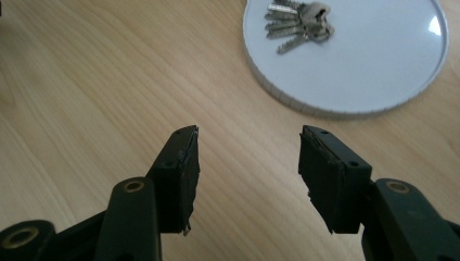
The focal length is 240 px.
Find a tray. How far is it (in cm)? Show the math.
Pixel: (379, 70)
Opposite edges: (247, 59), (444, 59)
Size in pixels = 444 - 247 = 197 px
Actual size: about 15.6 cm
Depth = focal length * actual size / size in pixels = 240 * 15.6 / 197 = 19.0 cm
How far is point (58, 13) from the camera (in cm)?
25.4
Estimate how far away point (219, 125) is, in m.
0.198
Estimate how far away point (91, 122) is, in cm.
20.9
